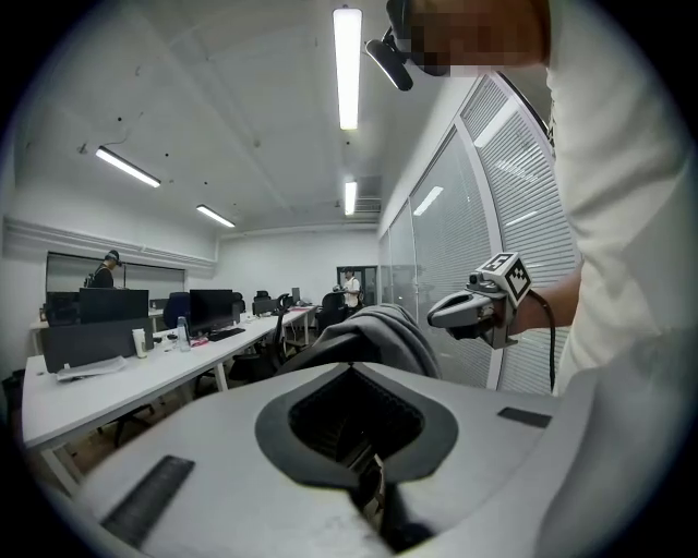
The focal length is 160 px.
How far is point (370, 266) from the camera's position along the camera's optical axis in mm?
4785

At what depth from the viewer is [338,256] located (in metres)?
4.751

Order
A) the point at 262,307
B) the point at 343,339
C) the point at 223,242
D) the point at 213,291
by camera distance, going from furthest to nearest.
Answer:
the point at 223,242, the point at 262,307, the point at 213,291, the point at 343,339

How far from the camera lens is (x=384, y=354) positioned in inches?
7.88

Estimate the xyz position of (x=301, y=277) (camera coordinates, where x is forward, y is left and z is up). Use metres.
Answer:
(4.675, 1.444, 0.039)

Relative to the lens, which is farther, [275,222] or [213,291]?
[275,222]

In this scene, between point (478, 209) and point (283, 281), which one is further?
point (283, 281)

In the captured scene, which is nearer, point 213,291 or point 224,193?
point 213,291

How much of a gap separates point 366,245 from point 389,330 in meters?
4.708

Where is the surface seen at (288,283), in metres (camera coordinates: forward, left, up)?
(4.645, 1.837, -0.153)

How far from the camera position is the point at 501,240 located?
0.723 metres

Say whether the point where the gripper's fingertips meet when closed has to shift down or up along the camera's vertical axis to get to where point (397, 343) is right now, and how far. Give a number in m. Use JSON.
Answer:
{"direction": "down", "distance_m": 0.031}

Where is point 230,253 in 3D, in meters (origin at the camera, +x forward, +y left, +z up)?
(4.576, 3.870, 0.817)

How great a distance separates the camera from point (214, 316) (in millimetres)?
1437

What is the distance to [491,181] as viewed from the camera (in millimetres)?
727

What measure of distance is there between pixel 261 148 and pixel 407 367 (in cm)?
356.5

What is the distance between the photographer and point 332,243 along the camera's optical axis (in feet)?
15.607

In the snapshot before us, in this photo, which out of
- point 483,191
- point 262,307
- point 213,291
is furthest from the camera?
point 262,307

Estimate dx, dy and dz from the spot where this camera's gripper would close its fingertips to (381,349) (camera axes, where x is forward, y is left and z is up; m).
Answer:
(0.091, -0.031, -0.038)

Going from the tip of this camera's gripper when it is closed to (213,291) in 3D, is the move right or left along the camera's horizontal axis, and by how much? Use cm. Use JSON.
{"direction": "left", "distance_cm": 145.5}

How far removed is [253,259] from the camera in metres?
4.609

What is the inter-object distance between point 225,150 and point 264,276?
3406mm

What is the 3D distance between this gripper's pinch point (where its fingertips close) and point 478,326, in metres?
0.245

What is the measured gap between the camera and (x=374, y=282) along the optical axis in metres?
4.811

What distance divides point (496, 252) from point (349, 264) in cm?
410.4

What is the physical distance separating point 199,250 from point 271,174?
3.198 m

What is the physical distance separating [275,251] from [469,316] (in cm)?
515.6
